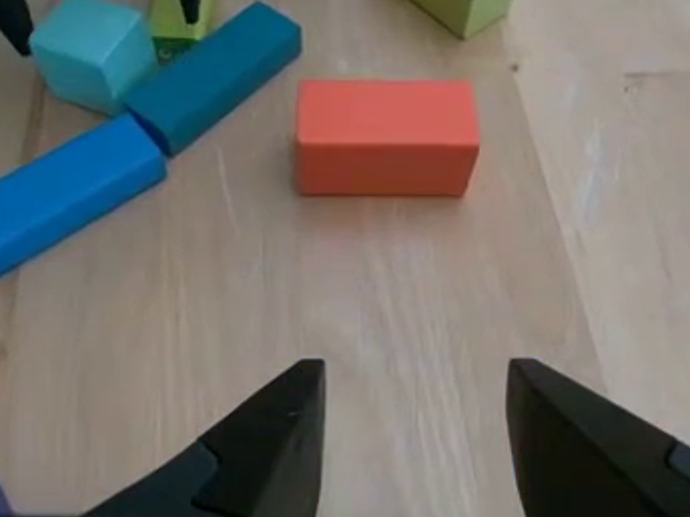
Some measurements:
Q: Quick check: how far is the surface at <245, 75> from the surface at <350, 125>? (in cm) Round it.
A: about 6 cm
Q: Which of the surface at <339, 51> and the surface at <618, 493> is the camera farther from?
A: the surface at <339, 51>
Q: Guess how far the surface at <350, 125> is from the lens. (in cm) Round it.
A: about 22 cm
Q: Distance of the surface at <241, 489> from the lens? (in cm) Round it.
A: about 6 cm
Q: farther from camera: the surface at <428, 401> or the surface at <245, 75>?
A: the surface at <245, 75>
